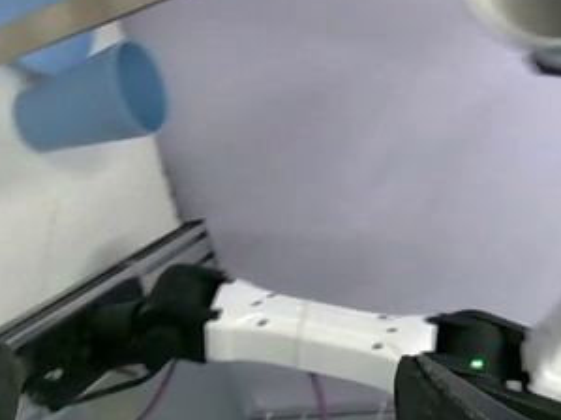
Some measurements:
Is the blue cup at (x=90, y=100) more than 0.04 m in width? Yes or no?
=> yes
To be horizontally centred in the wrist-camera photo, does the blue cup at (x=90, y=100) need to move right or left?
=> right
